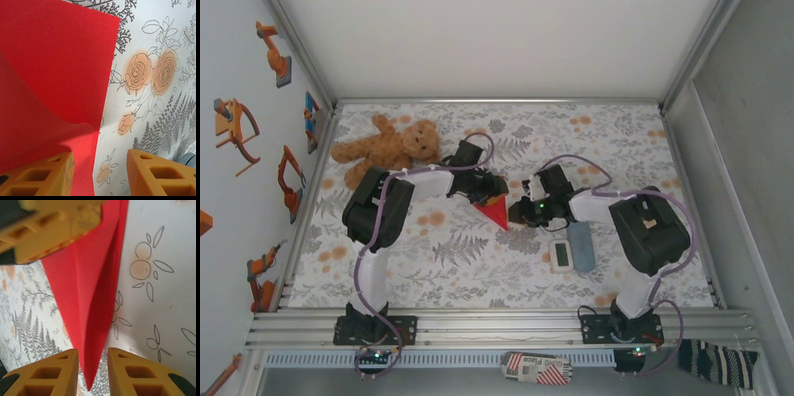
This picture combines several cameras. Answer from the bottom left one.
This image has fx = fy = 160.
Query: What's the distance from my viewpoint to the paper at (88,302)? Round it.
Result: Estimated at 0.12 meters.
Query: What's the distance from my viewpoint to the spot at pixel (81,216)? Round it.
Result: Around 0.10 meters.
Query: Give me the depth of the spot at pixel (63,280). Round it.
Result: 0.14 meters or so.
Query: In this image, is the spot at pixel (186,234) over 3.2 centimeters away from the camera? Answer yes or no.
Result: yes
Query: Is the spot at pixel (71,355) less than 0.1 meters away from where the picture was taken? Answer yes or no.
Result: yes
